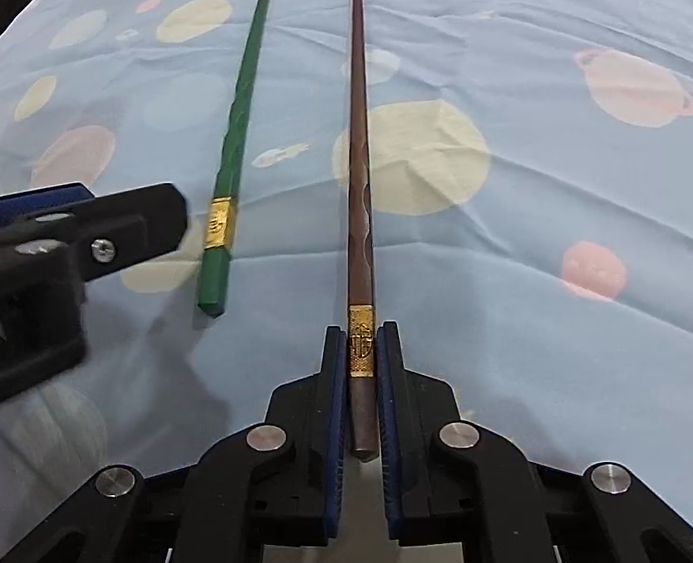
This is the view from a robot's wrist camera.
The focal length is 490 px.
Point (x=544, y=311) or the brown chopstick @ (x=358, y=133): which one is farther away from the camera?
The brown chopstick @ (x=358, y=133).
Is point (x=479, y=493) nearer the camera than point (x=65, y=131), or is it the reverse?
Point (x=479, y=493).
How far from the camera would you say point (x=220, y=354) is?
About 140 mm.
